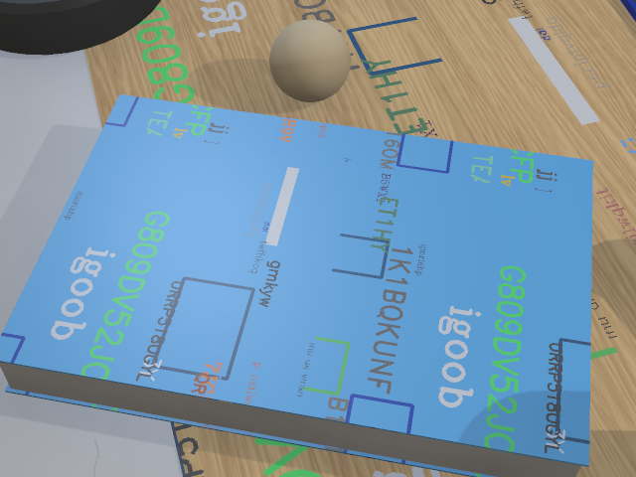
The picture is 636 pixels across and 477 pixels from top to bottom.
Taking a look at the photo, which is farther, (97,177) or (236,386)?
(97,177)

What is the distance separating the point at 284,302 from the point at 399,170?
9.2 centimetres

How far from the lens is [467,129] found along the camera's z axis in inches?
19.37

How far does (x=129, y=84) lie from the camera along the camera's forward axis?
0.513 m

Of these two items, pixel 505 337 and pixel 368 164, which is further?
pixel 368 164

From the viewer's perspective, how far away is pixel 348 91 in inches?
20.09

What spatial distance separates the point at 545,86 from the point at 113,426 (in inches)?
11.55

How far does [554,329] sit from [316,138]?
14.6cm

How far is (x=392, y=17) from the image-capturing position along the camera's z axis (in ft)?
1.812

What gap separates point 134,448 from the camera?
0.375m

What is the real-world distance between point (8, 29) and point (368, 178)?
0.735ft

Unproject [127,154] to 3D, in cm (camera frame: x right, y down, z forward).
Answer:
(-9.0, -4.0, 44.3)

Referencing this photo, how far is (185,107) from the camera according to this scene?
46.4 centimetres

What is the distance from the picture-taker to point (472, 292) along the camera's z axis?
39.3cm

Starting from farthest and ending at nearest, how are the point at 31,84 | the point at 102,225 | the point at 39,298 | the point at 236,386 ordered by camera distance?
1. the point at 31,84
2. the point at 102,225
3. the point at 39,298
4. the point at 236,386

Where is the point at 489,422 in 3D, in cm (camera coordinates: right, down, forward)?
(6.5, 7.0, 35.4)

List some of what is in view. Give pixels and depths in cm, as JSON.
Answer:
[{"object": "book", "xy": [320, 290], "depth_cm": 39.3}]

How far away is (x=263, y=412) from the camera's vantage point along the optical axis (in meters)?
0.363
